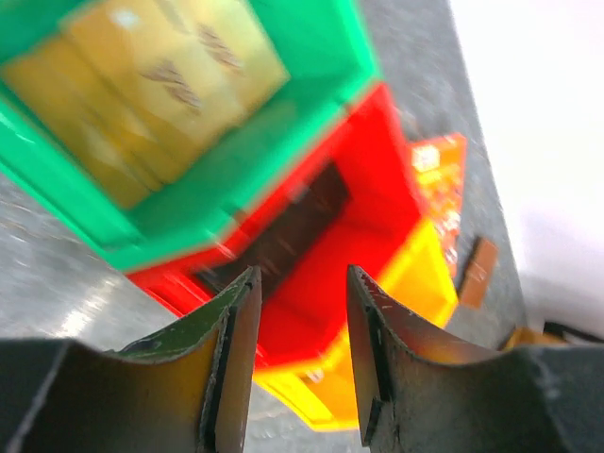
The camera sees point (210, 122) at a depth of 22.5cm.
Looking through the camera, point (234, 262) is about 26.5cm away.
The z-distance from the camera to point (364, 153) is 26.7cm.
